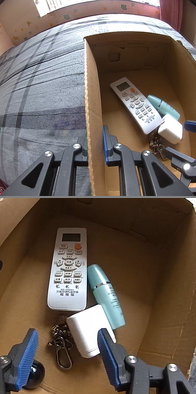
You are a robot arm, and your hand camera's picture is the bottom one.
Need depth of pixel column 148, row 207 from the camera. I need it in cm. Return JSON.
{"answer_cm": 17.3}
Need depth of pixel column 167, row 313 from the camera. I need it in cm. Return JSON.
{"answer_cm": 15.5}
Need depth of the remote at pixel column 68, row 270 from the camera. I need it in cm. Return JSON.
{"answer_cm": 18.0}
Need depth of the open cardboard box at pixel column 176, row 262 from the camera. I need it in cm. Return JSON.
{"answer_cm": 17.1}
